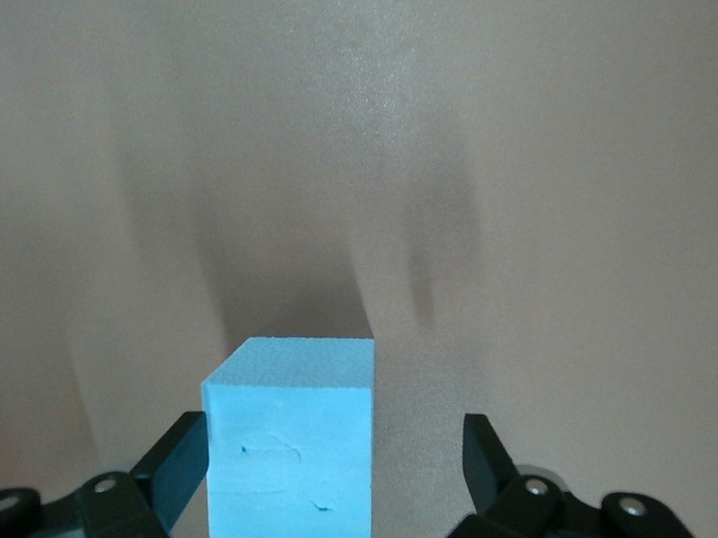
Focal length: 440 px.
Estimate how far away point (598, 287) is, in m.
0.201
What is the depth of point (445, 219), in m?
0.199
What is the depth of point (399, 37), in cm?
18.9
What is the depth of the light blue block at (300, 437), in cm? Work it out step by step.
Actual size ≈ 5.6 cm
Opposite edges: (210, 437), (370, 437)
Size in the image = 370 − 210 = 160 px
Distance from the camera = focal length × actual size / size in the image = 440 × 5.6 / 160 = 15.4 cm
